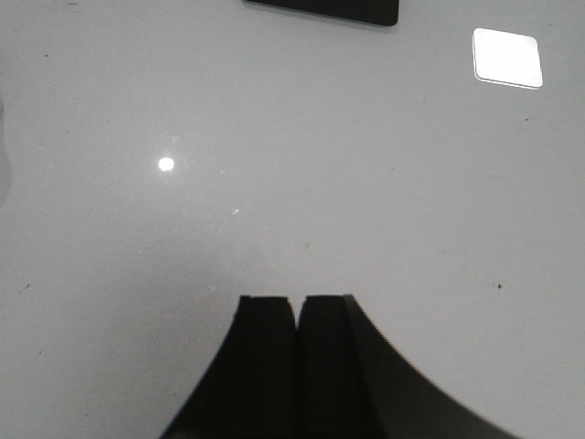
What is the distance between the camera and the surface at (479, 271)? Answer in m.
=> The surface at (479, 271) sits about 0.352 metres away.
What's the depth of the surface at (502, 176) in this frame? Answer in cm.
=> I'd estimate 39.5 centimetres.
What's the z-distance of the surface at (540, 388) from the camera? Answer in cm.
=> I'd say 31.6 centimetres.
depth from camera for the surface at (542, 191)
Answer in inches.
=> Depth: 15.4 inches.
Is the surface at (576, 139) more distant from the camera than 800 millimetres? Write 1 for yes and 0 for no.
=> 0
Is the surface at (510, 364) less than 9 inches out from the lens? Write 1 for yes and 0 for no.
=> 0
